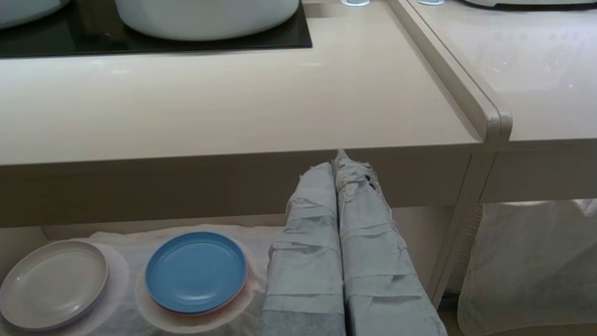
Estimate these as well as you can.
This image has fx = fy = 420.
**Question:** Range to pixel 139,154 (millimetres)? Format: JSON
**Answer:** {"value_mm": 455}

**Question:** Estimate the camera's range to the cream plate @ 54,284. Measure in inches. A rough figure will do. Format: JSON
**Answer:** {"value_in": 32}

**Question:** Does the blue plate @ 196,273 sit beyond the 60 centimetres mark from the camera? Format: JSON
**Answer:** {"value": true}

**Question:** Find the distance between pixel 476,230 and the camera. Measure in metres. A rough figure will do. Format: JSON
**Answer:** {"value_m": 0.72}

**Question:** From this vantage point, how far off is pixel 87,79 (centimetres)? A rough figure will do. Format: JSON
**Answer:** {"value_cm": 59}

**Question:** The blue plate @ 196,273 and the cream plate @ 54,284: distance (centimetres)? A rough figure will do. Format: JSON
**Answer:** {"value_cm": 28}

